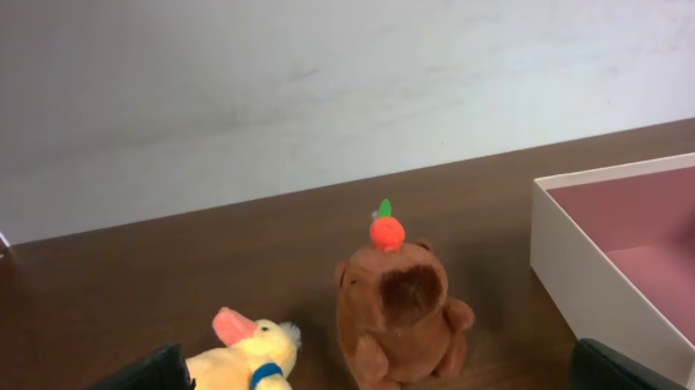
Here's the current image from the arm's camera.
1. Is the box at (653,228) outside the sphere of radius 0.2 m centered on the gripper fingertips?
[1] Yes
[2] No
1
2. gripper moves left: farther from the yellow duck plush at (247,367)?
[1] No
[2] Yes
1
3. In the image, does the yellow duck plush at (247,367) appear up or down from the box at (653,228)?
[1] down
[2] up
1
